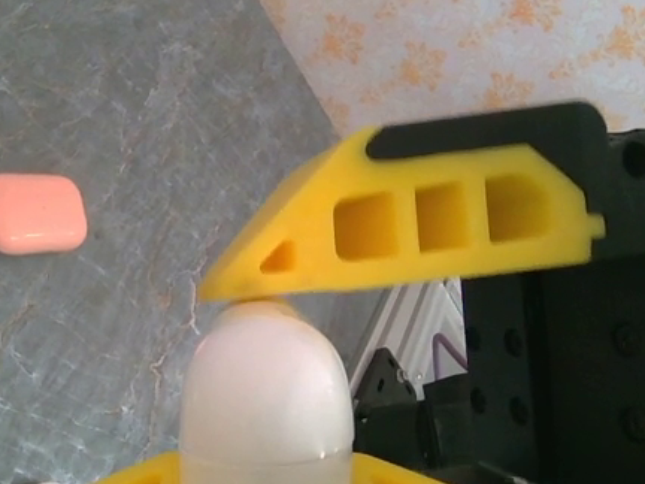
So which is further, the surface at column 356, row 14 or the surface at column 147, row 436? the surface at column 356, row 14
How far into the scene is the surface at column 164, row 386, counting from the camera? 14.2in
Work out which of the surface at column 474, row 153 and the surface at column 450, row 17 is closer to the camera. the surface at column 474, row 153
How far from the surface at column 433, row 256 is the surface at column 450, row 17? 22.9in
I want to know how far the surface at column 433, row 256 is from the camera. 3.7in
